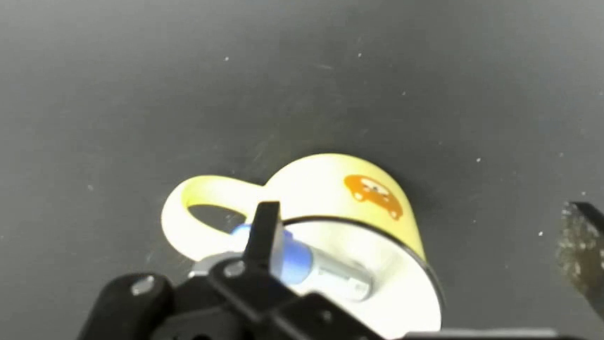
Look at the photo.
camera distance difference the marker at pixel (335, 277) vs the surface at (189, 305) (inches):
4
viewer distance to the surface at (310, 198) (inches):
8
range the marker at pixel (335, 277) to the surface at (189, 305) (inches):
4
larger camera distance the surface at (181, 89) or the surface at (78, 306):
surface at (78, 306)
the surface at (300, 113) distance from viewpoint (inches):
10
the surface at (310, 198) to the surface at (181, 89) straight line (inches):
4
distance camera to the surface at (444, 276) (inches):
12
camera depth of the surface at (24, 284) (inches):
13
